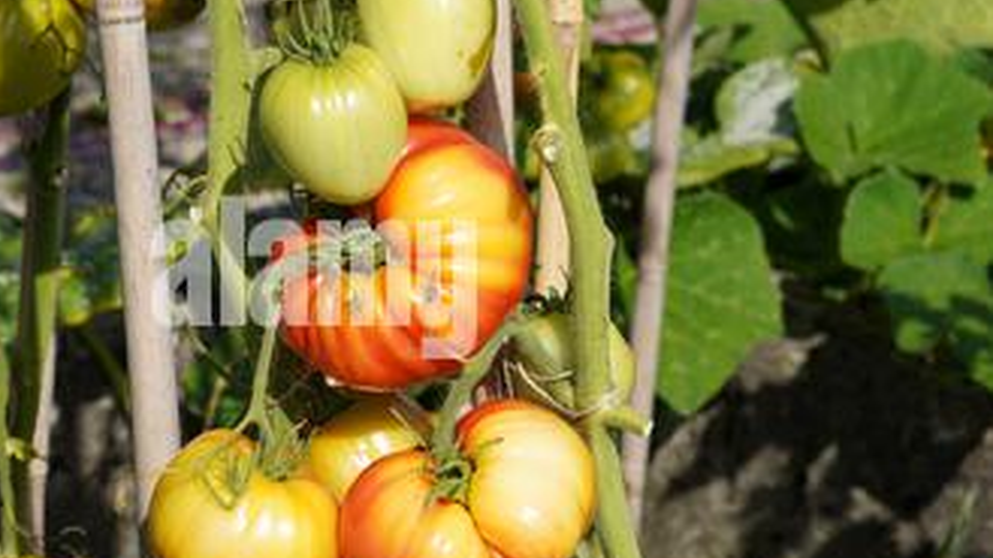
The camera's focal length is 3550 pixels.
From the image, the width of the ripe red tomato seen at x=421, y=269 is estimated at 10 cm.
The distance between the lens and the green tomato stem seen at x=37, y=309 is 163 cm.
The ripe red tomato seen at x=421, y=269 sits 130 cm from the camera.
